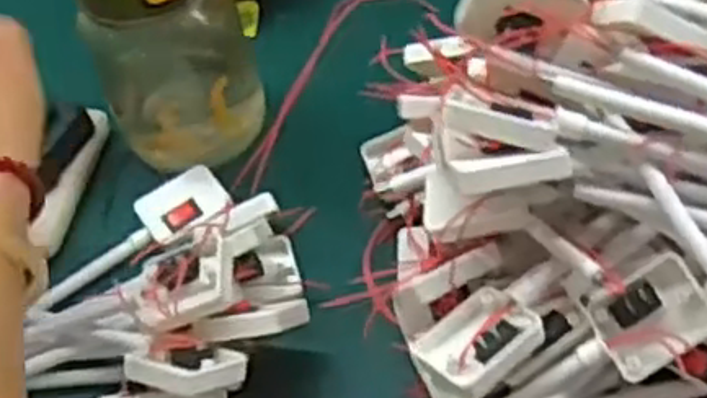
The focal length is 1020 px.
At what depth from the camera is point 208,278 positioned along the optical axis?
493 mm

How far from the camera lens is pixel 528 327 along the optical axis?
1.401 feet

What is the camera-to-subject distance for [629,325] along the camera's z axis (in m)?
0.427

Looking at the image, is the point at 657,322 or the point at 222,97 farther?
the point at 222,97

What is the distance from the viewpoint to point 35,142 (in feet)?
1.499

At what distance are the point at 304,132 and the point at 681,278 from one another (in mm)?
292

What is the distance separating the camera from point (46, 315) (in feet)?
1.792

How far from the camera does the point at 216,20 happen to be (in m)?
0.589

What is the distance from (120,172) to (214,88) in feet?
0.300

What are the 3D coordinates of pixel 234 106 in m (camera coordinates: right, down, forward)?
(-0.070, -0.055, 0.612)

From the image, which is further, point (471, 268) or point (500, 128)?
point (471, 268)

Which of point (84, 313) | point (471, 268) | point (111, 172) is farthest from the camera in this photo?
point (111, 172)

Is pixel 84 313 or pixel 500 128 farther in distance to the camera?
pixel 84 313

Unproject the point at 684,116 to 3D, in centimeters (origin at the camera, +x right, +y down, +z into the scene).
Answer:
(13.5, -3.3, 40.5)

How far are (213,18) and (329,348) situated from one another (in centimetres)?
19.7

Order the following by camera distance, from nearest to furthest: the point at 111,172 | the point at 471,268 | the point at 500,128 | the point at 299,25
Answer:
the point at 500,128 < the point at 471,268 < the point at 111,172 < the point at 299,25

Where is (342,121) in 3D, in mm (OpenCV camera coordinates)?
(-7, -50, 655)

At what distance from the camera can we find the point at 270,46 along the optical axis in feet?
2.278

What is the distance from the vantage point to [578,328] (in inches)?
17.30

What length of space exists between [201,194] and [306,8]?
184mm

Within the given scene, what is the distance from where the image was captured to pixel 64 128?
2.061 ft

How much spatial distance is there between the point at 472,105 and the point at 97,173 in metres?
0.304

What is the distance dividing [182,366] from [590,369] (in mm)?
187
